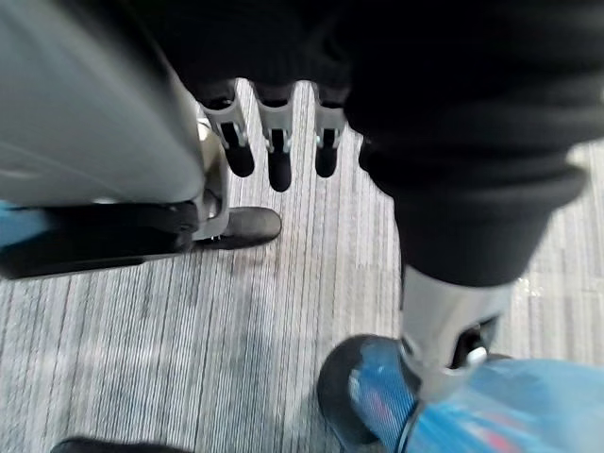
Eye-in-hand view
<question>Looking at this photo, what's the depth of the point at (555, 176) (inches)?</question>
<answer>About 1.9 in.</answer>
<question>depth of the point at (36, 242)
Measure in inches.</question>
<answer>About 4.2 in.</answer>
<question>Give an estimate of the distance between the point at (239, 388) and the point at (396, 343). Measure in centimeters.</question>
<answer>About 24.7 cm.</answer>
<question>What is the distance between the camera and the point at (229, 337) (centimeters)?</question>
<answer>About 44.2 cm.</answer>
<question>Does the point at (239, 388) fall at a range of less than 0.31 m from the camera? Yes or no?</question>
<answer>No.</answer>
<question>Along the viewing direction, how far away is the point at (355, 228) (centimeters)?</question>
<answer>About 52.6 cm.</answer>
